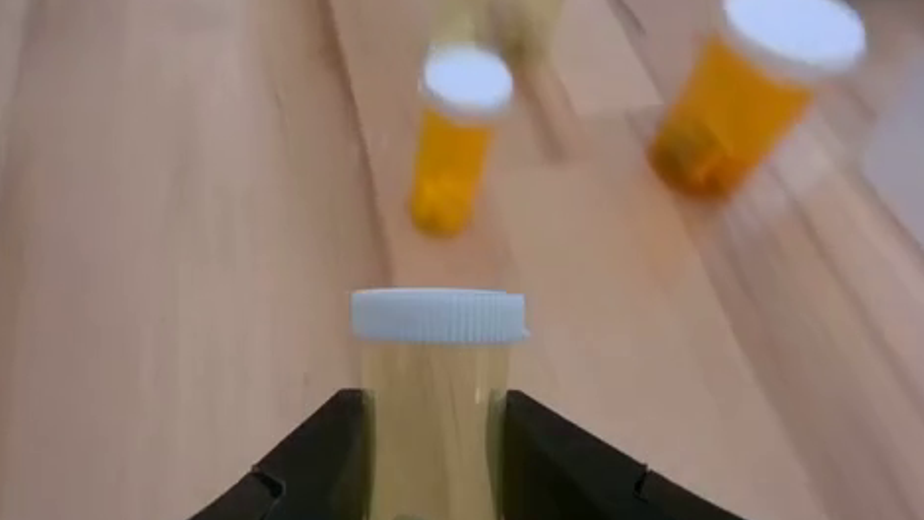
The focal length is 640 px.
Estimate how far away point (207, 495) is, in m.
0.18
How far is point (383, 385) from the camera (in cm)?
8.8
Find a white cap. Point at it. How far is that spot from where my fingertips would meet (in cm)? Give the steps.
Where the fingertips would meet: at (438, 415), depth ≈ 10.9 cm
White cap: at (465, 318), depth ≈ 8.5 cm
Forward = object depth - fingertip depth = 8.5 - 10.9 = -2.4 cm
Right of the fingertips ≈ 0.1 cm
Down from the fingertips ≈ -1.7 cm
Distance = sqrt(forward^2 + right^2 + down^2) = sqrt((-2.4)^2 + 0.1^2 + (-1.7)^2) = 2.9 cm
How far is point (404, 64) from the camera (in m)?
0.28
